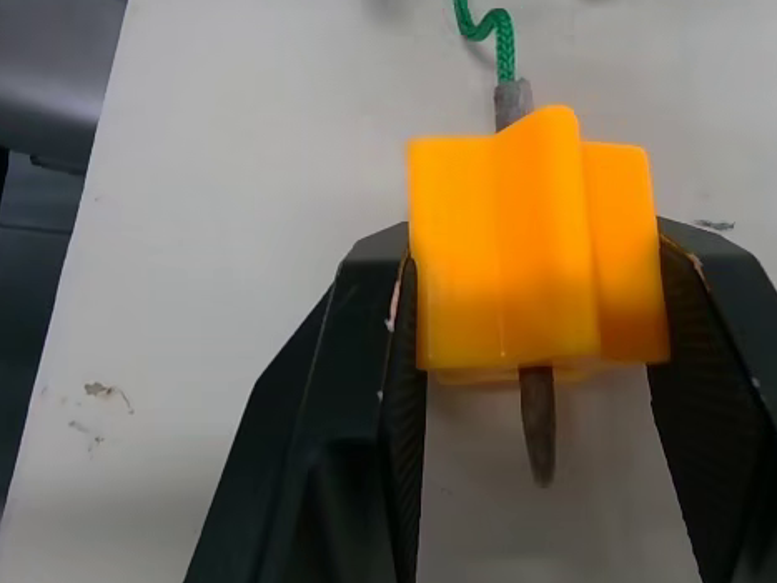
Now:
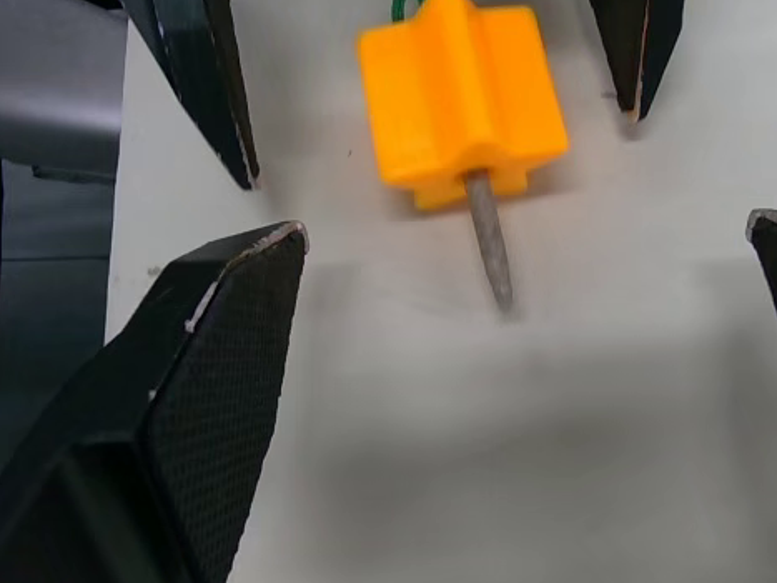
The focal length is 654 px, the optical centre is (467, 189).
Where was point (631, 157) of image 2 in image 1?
hidden
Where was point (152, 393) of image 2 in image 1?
on the gripper
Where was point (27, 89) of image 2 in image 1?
[32, 75]
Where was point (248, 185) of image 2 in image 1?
moved
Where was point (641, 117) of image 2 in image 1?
moved
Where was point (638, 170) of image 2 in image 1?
hidden
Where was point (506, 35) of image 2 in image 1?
moved
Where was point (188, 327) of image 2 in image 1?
on the gripper
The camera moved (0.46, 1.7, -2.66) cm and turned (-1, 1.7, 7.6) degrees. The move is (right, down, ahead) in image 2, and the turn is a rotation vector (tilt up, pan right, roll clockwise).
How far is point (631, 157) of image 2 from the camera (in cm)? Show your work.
In image 1: hidden, so can't triangulate
Estimated depth ~ 12.7 cm
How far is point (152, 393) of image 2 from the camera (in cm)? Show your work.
In image 1: it moves with the camera, so can't triangulate
Estimated depth ~ 5.8 cm
